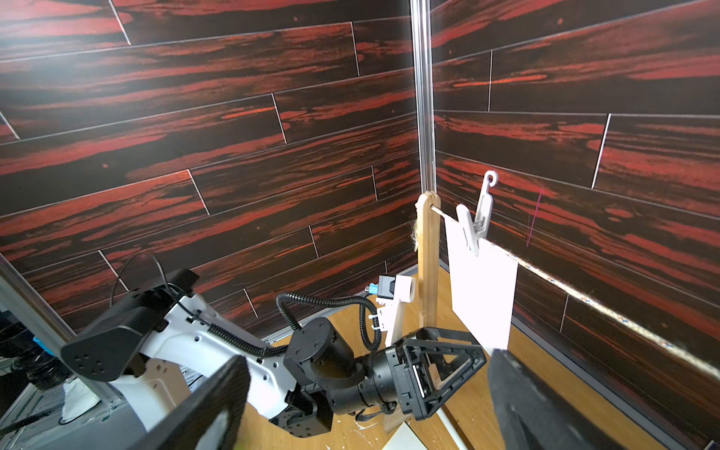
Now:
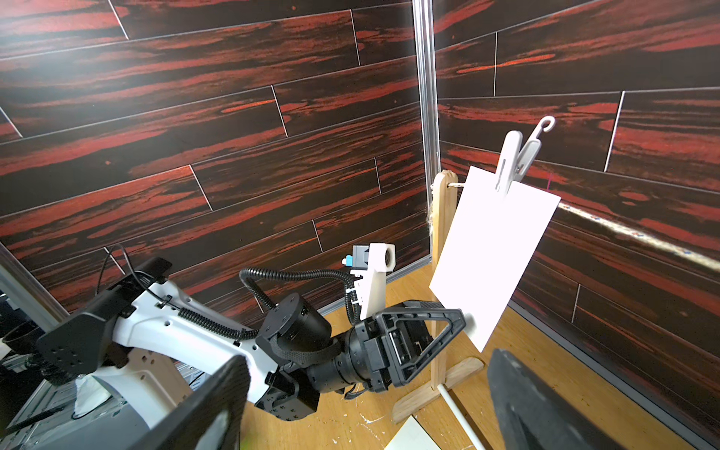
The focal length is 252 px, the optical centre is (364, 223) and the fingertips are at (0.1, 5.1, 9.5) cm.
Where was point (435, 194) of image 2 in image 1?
[420, 212]
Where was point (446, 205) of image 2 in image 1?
[430, 224]
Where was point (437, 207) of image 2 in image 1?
[421, 226]
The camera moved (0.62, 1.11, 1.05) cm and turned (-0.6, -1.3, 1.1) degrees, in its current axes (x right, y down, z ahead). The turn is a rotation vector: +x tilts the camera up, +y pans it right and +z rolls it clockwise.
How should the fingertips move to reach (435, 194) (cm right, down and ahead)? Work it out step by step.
Match in image 1: (420, 212)
Lens distortion: small, but non-square pixels can throw off triangulation
Depth by eye ≈ 32.9 cm
Right of the camera ≈ 9.4 cm
Down from the camera ≈ -3.5 cm
Offset = (right, down, depth) - fingertips = (9.4, -3.5, 32.9) - (0.1, 5.1, 9.5) = (9.3, -8.6, 23.4) cm
If I closed now, would that point be between the fingertips? no
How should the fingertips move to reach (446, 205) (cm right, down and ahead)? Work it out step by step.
Match in image 1: (430, 224)
Lens distortion: small, but non-square pixels can throw off triangulation
Depth by eye ≈ 32.9 cm
Right of the camera ≈ 10.8 cm
Down from the camera ≈ -2.1 cm
Offset = (right, down, depth) - fingertips = (10.8, -2.1, 32.9) - (0.1, 5.1, 9.5) = (10.7, -7.2, 23.4) cm
If I closed now, would that point be between the fingertips? no
